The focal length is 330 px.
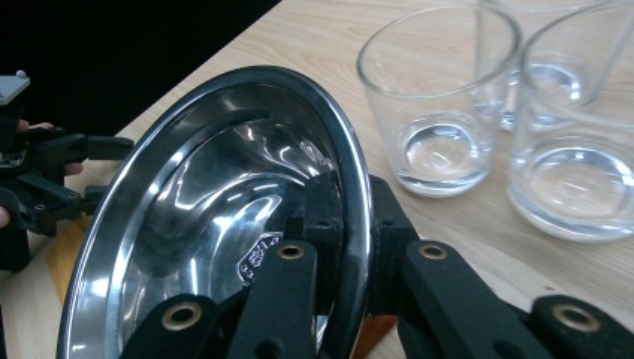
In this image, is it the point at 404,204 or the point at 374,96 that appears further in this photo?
the point at 404,204

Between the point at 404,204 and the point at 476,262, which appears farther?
the point at 404,204

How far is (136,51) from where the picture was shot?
816 millimetres

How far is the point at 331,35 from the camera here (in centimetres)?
36.0

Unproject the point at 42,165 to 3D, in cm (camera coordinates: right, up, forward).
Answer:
(-23.0, 1.2, 27.2)

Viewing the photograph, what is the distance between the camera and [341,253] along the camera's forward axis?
0.075m

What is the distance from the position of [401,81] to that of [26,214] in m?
0.274

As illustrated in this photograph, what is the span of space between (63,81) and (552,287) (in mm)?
971

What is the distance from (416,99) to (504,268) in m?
0.098

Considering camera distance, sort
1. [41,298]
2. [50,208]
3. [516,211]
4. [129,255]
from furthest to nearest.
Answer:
[41,298], [50,208], [516,211], [129,255]

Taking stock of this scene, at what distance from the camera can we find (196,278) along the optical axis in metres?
0.139

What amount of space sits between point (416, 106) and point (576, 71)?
0.098 metres

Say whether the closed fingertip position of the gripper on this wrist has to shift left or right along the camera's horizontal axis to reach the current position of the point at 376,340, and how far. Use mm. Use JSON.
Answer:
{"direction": "right", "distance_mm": 21}

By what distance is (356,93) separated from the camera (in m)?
0.285

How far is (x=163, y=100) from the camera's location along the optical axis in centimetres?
40.1

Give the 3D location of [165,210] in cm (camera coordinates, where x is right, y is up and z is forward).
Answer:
(-6.7, -1.4, 14.4)

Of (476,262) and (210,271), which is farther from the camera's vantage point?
(476,262)

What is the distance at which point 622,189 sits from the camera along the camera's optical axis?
0.503 ft

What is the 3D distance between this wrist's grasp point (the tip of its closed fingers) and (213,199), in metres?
0.068

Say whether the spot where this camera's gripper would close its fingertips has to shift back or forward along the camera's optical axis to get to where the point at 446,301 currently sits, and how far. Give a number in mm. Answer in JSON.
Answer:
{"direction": "back", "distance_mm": 57}

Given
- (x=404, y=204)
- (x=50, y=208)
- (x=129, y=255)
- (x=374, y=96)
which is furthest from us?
(x=50, y=208)

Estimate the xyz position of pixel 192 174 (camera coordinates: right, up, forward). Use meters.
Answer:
(-0.057, 0.002, 0.149)

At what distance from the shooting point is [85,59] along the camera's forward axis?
2.522 feet

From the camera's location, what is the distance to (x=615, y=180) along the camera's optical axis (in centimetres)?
15.3

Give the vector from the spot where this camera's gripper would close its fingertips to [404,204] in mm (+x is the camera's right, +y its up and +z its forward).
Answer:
(47, -9, 93)

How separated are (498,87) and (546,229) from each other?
80mm

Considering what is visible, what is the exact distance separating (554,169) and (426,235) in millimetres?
74
